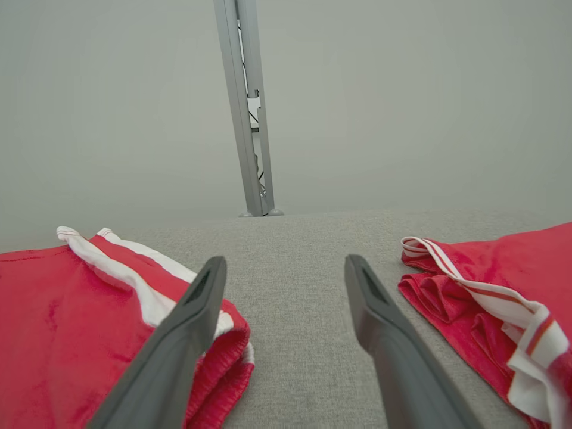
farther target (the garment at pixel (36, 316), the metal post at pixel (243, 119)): the metal post
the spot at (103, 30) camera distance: 0.522 m
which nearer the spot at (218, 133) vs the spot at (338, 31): the spot at (338, 31)
